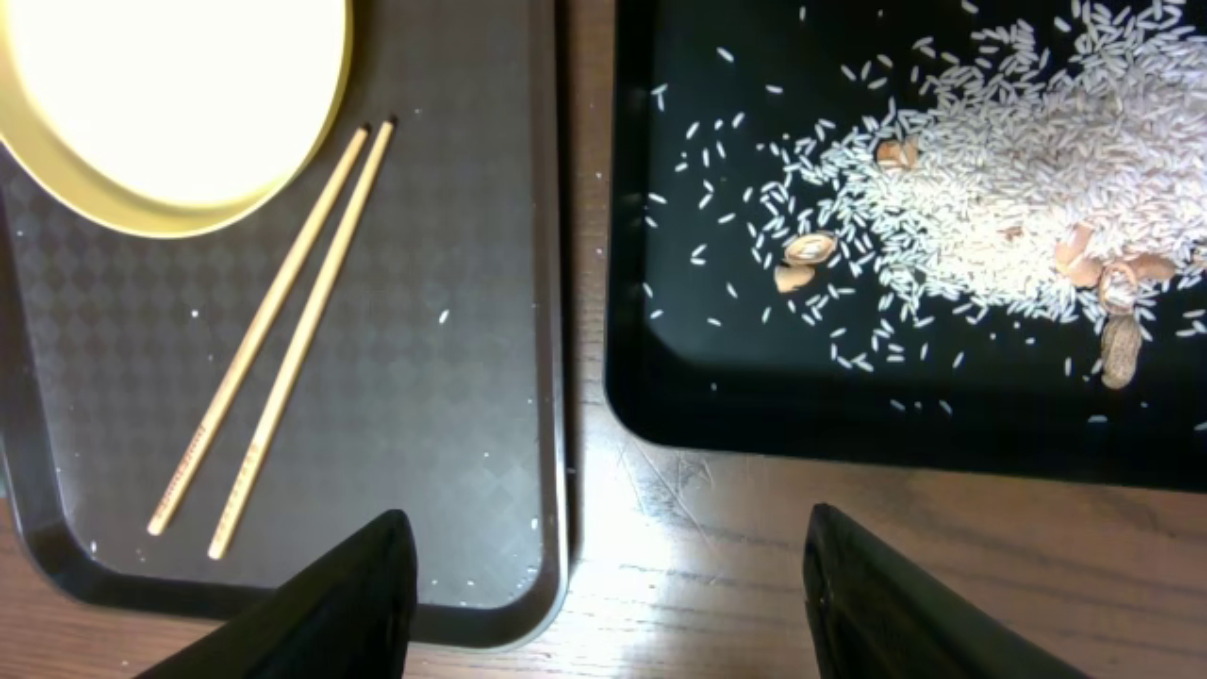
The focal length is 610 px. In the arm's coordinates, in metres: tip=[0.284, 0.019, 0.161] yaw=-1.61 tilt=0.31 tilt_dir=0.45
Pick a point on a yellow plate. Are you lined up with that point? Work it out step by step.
Yellow plate: at (170, 95)
Where the gripper would land: (660, 358)
Error right in the picture ≈ -0.223 m
Error up in the picture ≈ 0.114 m
Picture right, in the arm's axes = (cos(yaw), sin(yaw)) = (cos(-1.61), sin(-1.61)) = (-0.039, -0.999)
Picture up, in the arm's axes = (-sin(yaw), cos(yaw)) = (0.999, -0.039)
Move = error right · picture right + error up · picture up = -0.223 · (-0.039, -0.999) + 0.114 · (0.999, -0.039) = (0.123, 0.218) m
Goal = tip + move = (0.284, 0.019) + (0.123, 0.218) = (0.407, 0.237) m
Distance to move = √(0.123² + 0.218²) = 0.250 m
Lined up (within 0.02 m)? 0.250 ≥ 0.02, so no
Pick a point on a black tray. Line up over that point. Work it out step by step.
Black tray: at (736, 387)
Where the gripper would land: (660, 358)
Error right in the picture ≈ 0.032 m
Error up in the picture ≈ -0.012 m
Picture right, in the arm's axes = (cos(yaw), sin(yaw)) = (cos(-1.61), sin(-1.61)) = (-0.039, -0.999)
Picture up, in the arm's axes = (-sin(yaw), cos(yaw)) = (0.999, -0.039)
Move = error right · picture right + error up · picture up = 0.032 · (-0.039, -0.999) + (-0.012) · (0.999, -0.039) = (-0.013, -0.032) m
Goal = tip + move = (0.284, 0.019) + (-0.013, -0.032) = (0.271, -0.013) m
Distance to move = √((-0.013)² + (-0.032)²) = 0.035 m
Lined up before the move (within 0.02 m)? 0.035 ≥ 0.02, so no
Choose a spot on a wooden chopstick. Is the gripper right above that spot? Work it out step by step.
Wooden chopstick: at (278, 291)
Where the gripper would land: (660, 358)
Error right in the picture ≈ -0.178 m
Error up in the picture ≈ 0.026 m
Picture right, in the arm's axes = (cos(yaw), sin(yaw)) = (cos(-1.61), sin(-1.61)) = (-0.039, -0.999)
Picture up, in the arm's axes = (-sin(yaw), cos(yaw)) = (0.999, -0.039)
Move = error right · picture right + error up · picture up = -0.178 · (-0.039, -0.999) + 0.026 · (0.999, -0.039) = (0.033, 0.177) m
Goal = tip + move = (0.284, 0.019) + (0.033, 0.177) = (0.317, 0.196) m
Distance to move = √(0.033² + 0.177²) = 0.180 m
Lined up (within 0.02 m)? 0.180 ≥ 0.02, so no
